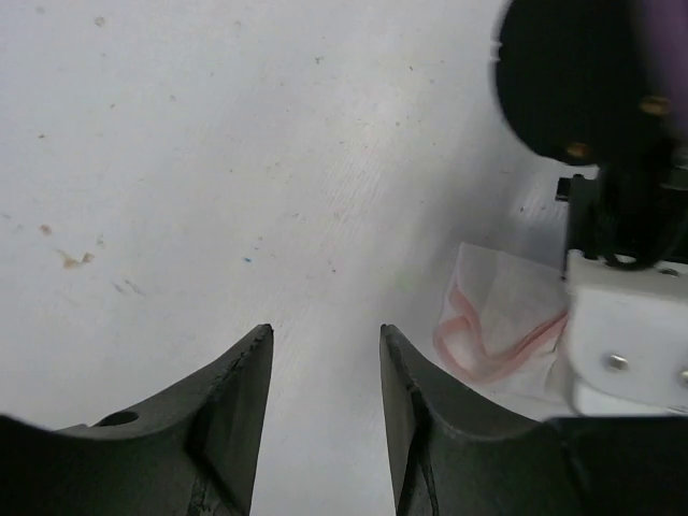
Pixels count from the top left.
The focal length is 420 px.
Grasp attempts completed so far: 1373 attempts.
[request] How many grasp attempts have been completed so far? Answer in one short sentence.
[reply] So far, 1373 grasp attempts have been completed.
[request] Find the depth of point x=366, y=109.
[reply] 12.3 inches
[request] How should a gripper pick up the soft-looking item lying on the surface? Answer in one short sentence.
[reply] Pinch a raised fold gently and lift it slowly so it doesn't slip or snag.
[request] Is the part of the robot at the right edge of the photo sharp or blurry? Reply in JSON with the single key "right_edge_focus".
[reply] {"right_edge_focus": "blurry"}
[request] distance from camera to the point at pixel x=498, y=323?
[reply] 12.0 inches
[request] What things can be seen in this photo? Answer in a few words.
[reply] Dark gripper fingers, pale fabric-like item, black-and-white mechanical part, marked white surface
